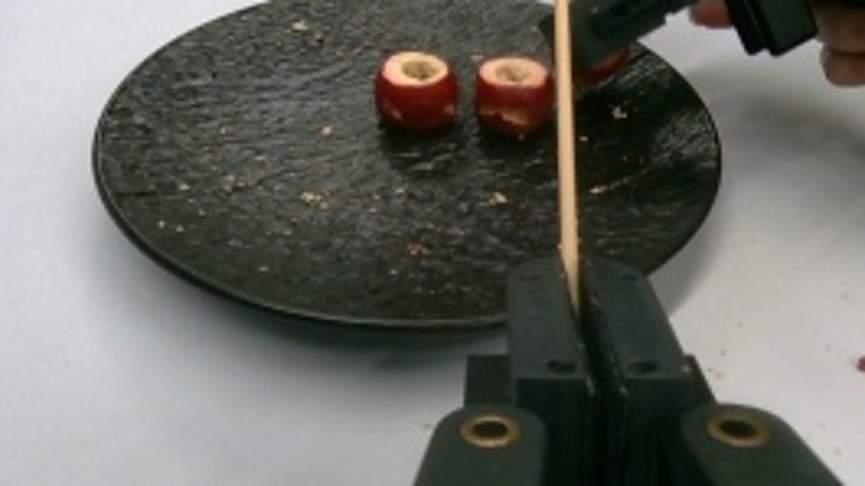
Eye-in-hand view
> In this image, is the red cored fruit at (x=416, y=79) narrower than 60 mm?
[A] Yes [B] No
A
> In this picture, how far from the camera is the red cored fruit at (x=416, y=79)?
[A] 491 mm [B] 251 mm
B
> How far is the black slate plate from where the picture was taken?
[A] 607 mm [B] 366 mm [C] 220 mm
C
